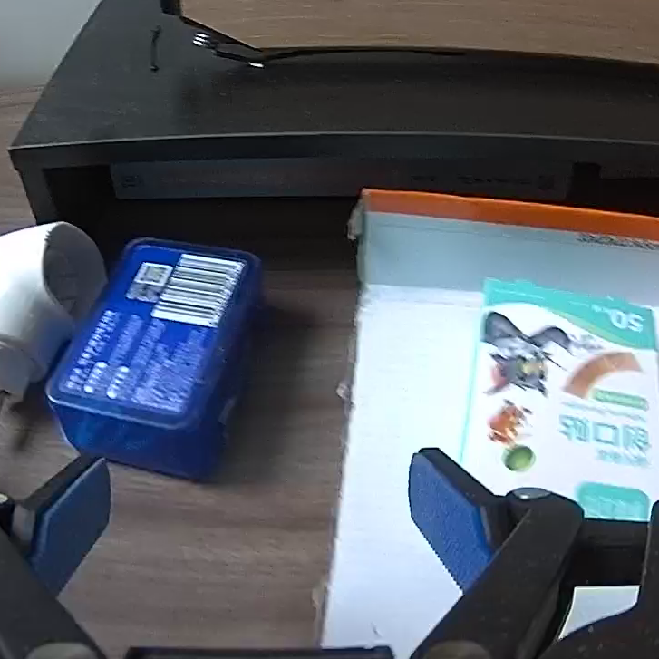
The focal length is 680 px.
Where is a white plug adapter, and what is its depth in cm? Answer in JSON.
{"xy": [25, 285], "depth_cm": 24.5}
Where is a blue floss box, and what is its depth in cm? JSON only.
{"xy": [146, 380], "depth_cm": 22.9}
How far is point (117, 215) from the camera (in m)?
0.346
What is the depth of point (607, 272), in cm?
26.2
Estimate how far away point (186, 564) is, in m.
0.215
